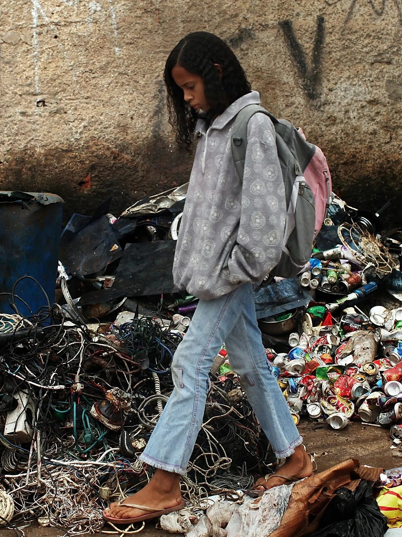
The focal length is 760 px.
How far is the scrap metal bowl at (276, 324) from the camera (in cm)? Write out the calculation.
Edges: (257, 324), (299, 312)
Physical span ≈ 26.9 cm
Span in pixels = √((299 - 257)² + (324 - 312)²) = 44 px
Distance from the camera = focal length × physical span / span in pixels = 760 × 26.9 / 44 = 464.6 cm
